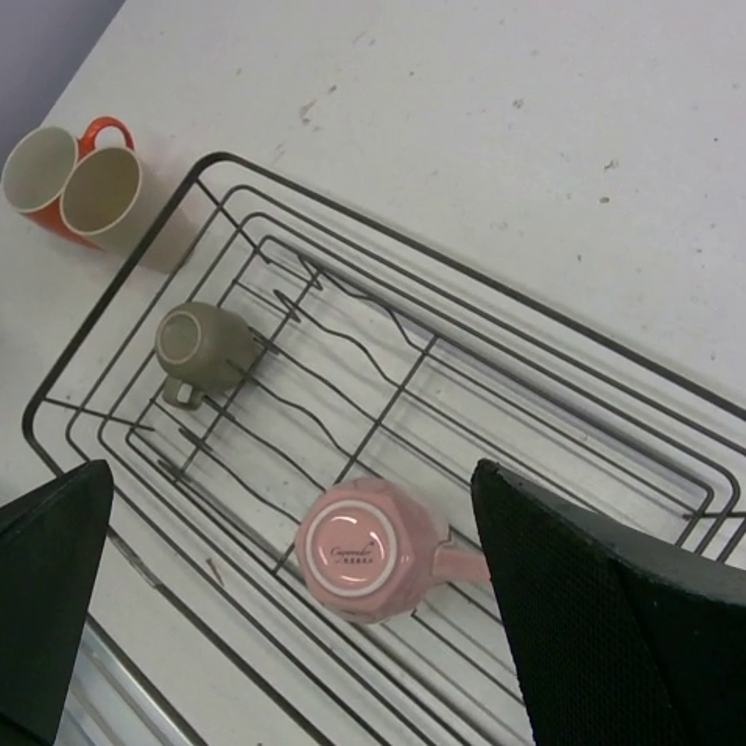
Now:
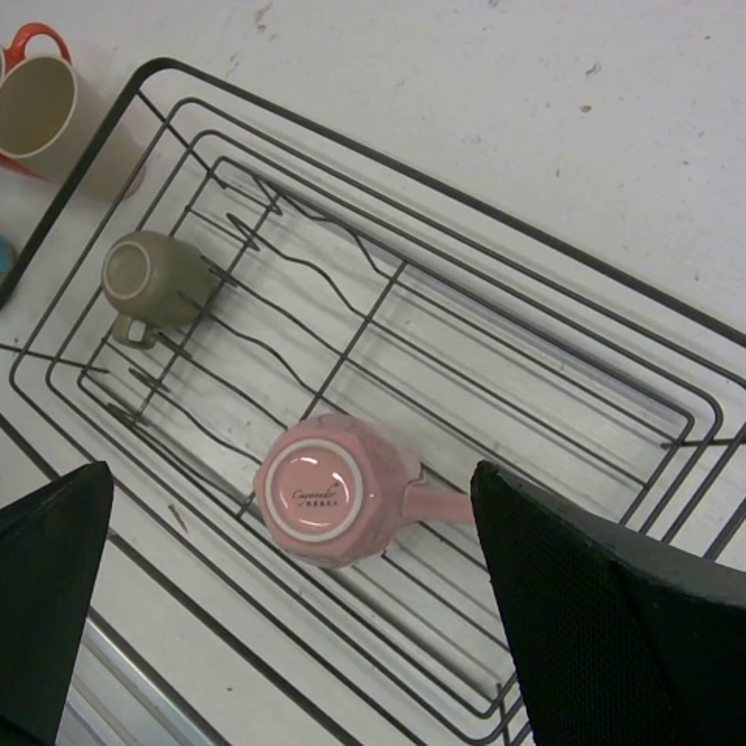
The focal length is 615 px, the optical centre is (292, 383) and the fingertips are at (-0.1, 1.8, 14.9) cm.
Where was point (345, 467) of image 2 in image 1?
[381, 527]
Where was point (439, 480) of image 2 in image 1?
[467, 542]
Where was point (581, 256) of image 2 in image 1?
[596, 335]
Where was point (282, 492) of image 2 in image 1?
[321, 549]
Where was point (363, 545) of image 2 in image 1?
[395, 603]
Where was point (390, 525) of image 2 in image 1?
[421, 584]
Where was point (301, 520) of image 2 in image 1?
[339, 576]
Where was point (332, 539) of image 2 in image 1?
[367, 595]
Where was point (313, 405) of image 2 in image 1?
[348, 468]
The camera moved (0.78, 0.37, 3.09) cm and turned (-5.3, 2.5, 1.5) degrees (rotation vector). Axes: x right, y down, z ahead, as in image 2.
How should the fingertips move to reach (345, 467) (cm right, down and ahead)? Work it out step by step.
In image 1: (381, 527)
Lens distortion: small
Corrected for the turn = (381, 527) rotated by (5.3, -2.5, -1.5) degrees = (355, 466)
Disparity in x = 355 - 345 = 10 px
Pixels from centre = 355 - 292 = 63 px
Depth = (focal length · move right - pixels from centre · move ahead) / disparity = (615 · 0.78 - 63 · 3.09) / 10 = (479.7 - 194.67) / 10 = 285.03 / 10 = 28.5 cm
Right of the camera = (x - centre x) · depth / focal length = (345 - 292) · 28.5 / 615 = 2.5 cm
Down from the camera = (y - centre y) · depth / focal length = (467 - 383) · 28.5 / 615 = 3.9 cm
From the fingertips = (right, down, depth) - fingertips = (2.5, 3.9, 28.5) - (-0.1, 1.8, 14.9) = (2.6, 2.1, 13.6) cm
Would the fingertips close on that exact spot? no
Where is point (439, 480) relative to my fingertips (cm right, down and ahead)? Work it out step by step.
In image 1: (467, 542)
Lens distortion: small
Corrected for the turn = (467, 542) rotated by (5.3, -2.5, -1.5) degrees = (439, 477)
Disparity in y = 477 - 480 = -3 px, too small to triangulate
Estimated depth ≈ 39.2 cm
Right of the camera = (x - centre x) · depth / focal length = (439 - 292) · 39.2 / 615 = 9.4 cm
Down from the camera = (y - centre y) · depth / focal length = (480 - 383) · 39.2 / 615 = 6.2 cm
From the fingertips = (right, down, depth) - fingertips = (9.4, 6.2, 39.2) - (-0.1, 1.8, 14.9) = (9.5, 4.4, 24.3) cm
Would the fingertips close on that exact spot? no
